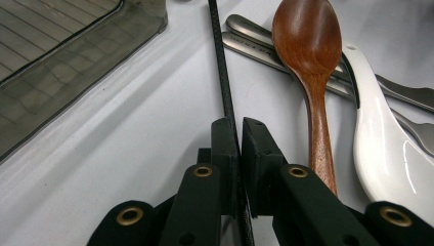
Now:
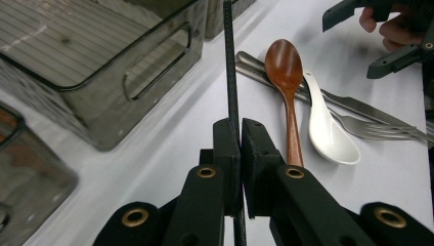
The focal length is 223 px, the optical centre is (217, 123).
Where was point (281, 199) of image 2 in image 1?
on the gripper
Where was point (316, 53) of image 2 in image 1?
[362, 17]
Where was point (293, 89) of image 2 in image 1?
[323, 75]
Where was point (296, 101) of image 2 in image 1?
[329, 98]
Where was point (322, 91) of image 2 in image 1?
[378, 78]
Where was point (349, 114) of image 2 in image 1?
[430, 119]
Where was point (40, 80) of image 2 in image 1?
out of view
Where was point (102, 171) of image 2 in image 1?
out of view
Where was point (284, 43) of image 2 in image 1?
out of view
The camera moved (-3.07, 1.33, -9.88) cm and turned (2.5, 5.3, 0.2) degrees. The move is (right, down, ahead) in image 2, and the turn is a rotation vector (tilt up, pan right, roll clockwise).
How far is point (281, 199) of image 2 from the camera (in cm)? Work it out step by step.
Same point in image 1: it moves with the camera, so can't triangulate
Depth by eye ≈ 6.7 cm
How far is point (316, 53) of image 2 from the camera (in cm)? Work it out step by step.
Same point in image 1: (362, 17)
Lens distortion: small
With the camera's turn undone = (362, 17) rotated by (-2.5, -5.3, -0.2) degrees = (332, 33)
Parallax in y = 33 - 53 = -20 px
Pixels from centre = 33 - 123 = -90 px
Depth = (focal length * move down - pixels from centre * move ahead) / parallax = (223 * 1.33 - (-90) * (-9.88)) / (-20) = (296.59 - 889.2) / (-20) = -592.61 / (-20) = 29.6 cm
